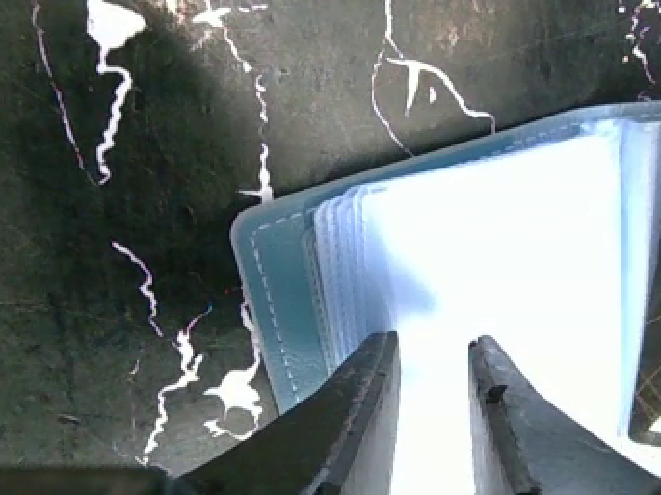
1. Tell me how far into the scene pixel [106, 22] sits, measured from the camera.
roughly 11.8 centimeters
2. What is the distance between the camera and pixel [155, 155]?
roughly 12.7 centimeters
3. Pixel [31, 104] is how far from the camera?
roughly 11.8 centimeters
